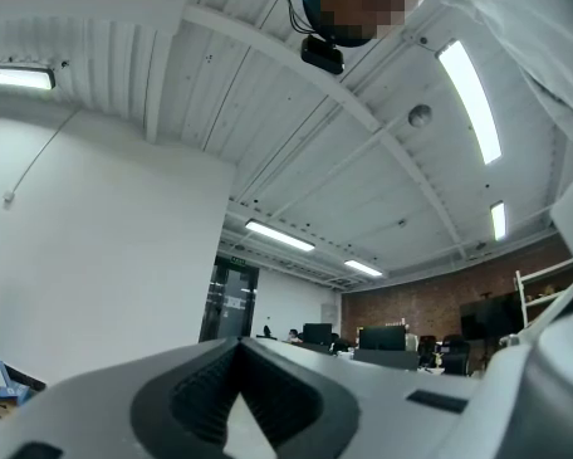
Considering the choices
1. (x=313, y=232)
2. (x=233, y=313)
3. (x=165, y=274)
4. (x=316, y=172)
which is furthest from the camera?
(x=233, y=313)

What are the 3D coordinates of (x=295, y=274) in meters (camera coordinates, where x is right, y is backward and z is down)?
(0.257, -4.760, 1.139)

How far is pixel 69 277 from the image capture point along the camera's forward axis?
0.723 meters

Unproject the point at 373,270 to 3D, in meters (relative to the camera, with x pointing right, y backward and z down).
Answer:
(1.804, -3.801, 0.814)

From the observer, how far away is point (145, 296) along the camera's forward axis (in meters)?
1.035

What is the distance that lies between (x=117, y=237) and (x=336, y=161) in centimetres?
216.6

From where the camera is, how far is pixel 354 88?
1.354m

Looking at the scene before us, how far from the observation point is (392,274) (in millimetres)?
4887

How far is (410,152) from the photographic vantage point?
1833 mm

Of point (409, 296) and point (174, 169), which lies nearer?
point (174, 169)

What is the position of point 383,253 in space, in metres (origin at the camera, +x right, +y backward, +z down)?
(2.082, -3.960, 0.475)

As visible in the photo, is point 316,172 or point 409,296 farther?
point 409,296

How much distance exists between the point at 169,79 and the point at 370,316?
607.3cm

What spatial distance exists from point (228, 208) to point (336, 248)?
88.19 inches

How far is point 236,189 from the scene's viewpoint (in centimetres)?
245.9

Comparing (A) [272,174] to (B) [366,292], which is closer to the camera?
(A) [272,174]

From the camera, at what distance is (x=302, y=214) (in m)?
2.907

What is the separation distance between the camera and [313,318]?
486.7 centimetres

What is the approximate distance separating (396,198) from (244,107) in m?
2.137

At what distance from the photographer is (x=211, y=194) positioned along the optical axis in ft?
5.605

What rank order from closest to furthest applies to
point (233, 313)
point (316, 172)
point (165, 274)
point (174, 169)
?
point (165, 274), point (174, 169), point (316, 172), point (233, 313)

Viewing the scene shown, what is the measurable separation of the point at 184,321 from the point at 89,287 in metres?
0.727

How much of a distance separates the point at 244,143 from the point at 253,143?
9.1 cm
